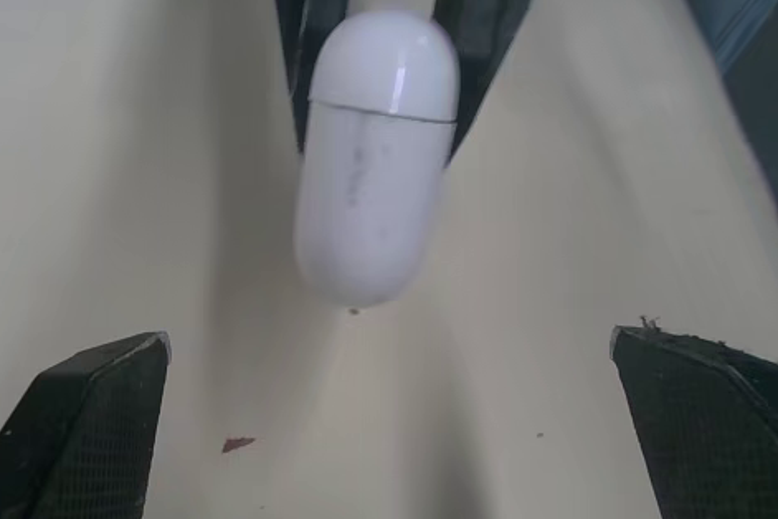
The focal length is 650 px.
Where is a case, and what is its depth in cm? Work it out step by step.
Pixel: (375, 151)
Endpoints: (358, 306), (394, 11)
Span in the image = sqrt((394 - 358)^2 + (306 - 11)^2) = 297 px
Real span ≈ 4.3 cm
Depth = focal length * real span / span in the image = 650 * 4.3 / 297 = 9.4 cm
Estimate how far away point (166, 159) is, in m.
0.184
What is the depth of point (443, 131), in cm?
9.2
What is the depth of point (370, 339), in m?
0.162
